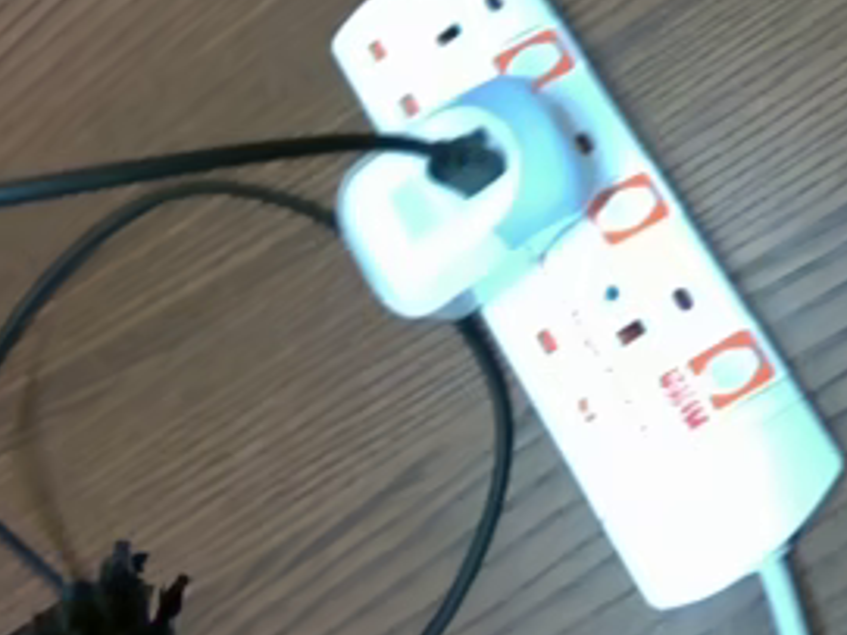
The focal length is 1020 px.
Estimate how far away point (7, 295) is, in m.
0.391
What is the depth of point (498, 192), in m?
0.269
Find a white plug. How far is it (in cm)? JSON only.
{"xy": [442, 242], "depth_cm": 27.7}
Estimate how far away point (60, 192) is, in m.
0.197
